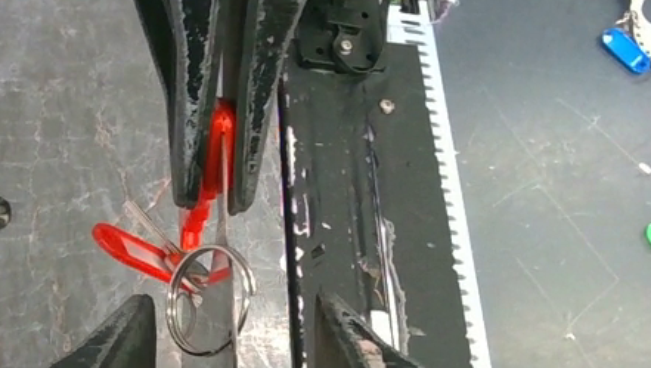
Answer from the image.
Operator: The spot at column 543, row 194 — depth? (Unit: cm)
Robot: Roughly 50.1 centimeters.
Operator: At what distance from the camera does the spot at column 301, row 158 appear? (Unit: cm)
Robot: The camera is 44.6 centimeters from the spot at column 301, row 158.
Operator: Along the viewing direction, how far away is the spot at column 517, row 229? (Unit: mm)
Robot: I'd estimate 478 millimeters.
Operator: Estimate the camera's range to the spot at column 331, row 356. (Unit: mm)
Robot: Roughly 118 millimeters.
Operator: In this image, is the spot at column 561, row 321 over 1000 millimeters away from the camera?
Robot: nope
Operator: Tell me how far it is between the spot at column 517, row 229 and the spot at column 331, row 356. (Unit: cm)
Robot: Close to 38.4 centimeters.
